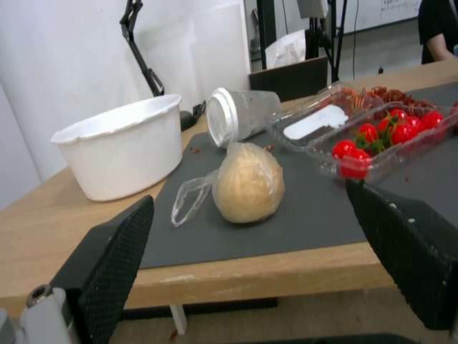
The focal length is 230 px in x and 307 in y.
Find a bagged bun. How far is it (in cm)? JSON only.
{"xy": [248, 187], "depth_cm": 24.2}
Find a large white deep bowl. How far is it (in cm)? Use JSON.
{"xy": [119, 151], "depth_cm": 35.1}
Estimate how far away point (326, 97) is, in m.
0.448
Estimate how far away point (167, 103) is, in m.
0.505
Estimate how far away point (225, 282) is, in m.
0.213
